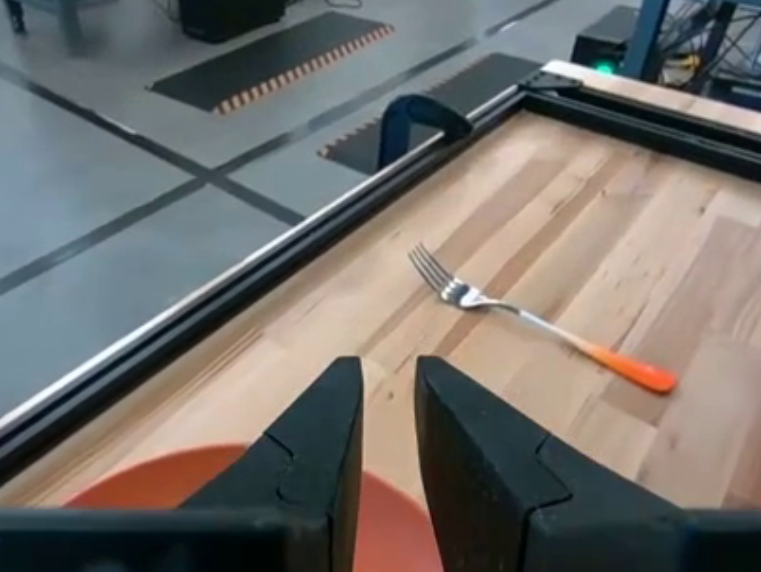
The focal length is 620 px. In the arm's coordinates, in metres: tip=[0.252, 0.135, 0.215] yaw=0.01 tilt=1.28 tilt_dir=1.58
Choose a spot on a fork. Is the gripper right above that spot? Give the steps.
Fork: pixel (459, 294)
Going straight down, the gripper lands: below the picture
Error right in the picture ≈ 0.082 m
Error up in the picture ≈ 0.298 m
Picture right, in the arm's axes = (cos(yaw), sin(yaw)) = (cos(0.01), sin(0.01)) = (1.000, 0.010)
Picture up, in the arm's axes = (-sin(yaw), cos(yaw)) = (-0.010, 1.000)
Move = error right × picture right + error up × picture up = 0.082 × (1.000, 0.010) + 0.298 × (-0.010, 1.000) = (0.079, 0.299) m
Target = tip + move = (0.252, 0.135) + (0.079, 0.299) = (0.331, 0.434) m
Length of the move = √(0.079² + 0.299²) = 0.309 m
Lined up (within 0.02 m)? 0.309 ≥ 0.02, so no
